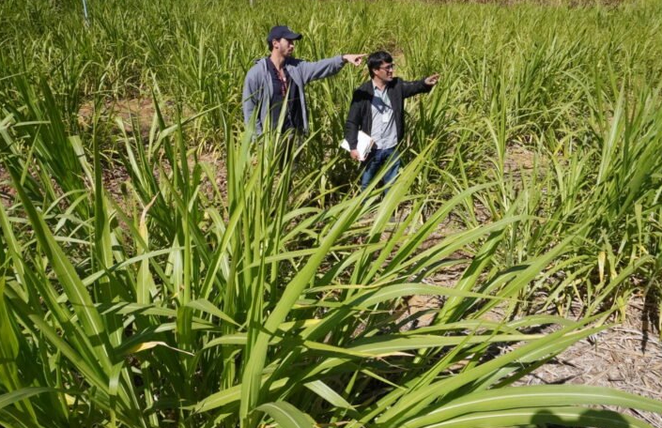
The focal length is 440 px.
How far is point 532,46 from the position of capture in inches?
145

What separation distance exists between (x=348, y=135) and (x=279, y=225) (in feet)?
4.75

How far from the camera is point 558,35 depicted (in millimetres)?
4355

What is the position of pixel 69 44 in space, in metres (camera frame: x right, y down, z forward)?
(-2.20, -1.43, 3.75)

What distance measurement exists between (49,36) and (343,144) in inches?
119

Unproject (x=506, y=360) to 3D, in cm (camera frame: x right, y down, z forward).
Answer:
(32, 26, 79)

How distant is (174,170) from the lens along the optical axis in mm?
1167

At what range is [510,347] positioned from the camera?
5.07 feet

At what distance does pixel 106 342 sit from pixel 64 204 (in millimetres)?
1253

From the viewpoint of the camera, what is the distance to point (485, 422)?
0.77m

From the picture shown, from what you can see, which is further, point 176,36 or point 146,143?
point 176,36

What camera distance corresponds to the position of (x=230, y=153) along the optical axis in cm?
102

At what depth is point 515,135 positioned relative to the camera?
324 centimetres

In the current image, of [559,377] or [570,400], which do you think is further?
[559,377]

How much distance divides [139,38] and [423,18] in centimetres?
410

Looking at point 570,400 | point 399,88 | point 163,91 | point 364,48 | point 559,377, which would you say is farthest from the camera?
point 364,48

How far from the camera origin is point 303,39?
413 cm

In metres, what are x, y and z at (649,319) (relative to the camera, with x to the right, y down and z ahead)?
(1.20, 0.40, 1.66)

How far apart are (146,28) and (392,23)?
3.99 m

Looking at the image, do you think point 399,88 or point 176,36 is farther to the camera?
point 176,36

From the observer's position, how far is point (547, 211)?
1.95 metres

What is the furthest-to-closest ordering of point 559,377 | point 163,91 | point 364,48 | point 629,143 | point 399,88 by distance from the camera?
point 364,48 > point 163,91 > point 399,88 > point 629,143 > point 559,377

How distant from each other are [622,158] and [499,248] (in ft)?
1.90
